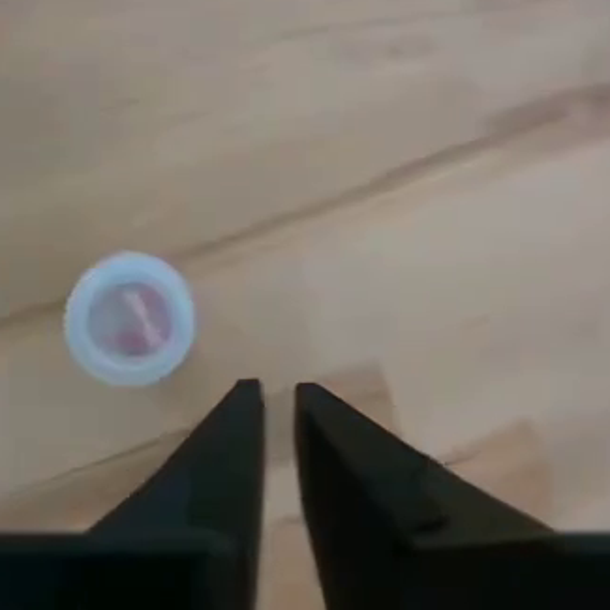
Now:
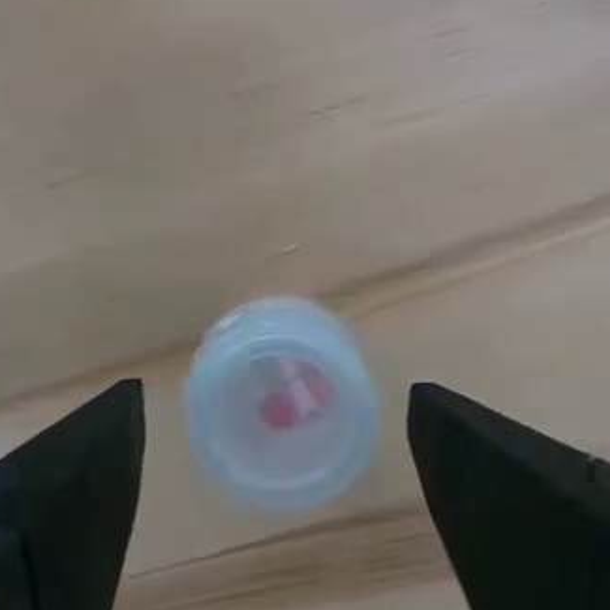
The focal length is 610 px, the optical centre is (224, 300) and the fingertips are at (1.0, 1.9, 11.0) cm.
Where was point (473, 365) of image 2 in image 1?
[277, 308]
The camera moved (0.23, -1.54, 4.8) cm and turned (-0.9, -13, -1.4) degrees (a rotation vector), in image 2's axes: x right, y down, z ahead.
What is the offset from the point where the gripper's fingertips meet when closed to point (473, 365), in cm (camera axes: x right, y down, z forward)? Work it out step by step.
Match in image 1: (277, 308)
Lens distortion: small
Corrected for the turn = (277, 308) rotated by (0.9, 13, 1.4) degrees = (422, 302)
Shift in y = 302 - 365 = -63 px
Pixels from centre = 302 - 300 = 2 px
Depth = (focal length × move down - pixels from centre × move ahead) / shift = (610 × (-1.54) - 2 × 4.8) / (-63) = (-939.4 - 9.6) / (-63) = -949 / (-63) = 15.1 cm
Right of the camera = (x - centre x) × depth / focal length = (473 - 224) × 15.1 / 610 = 6.2 cm
Down from the camera = (y - centre y) × depth / focal length = (365 - 300) × 15.1 / 610 = 1.6 cm
From the fingertips = (right, down, depth) - fingertips = (6.2, 1.6, 15.1) - (1.0, 1.9, 11.0) = (5.2, -0.3, 4.1) cm
Between the fingers? no
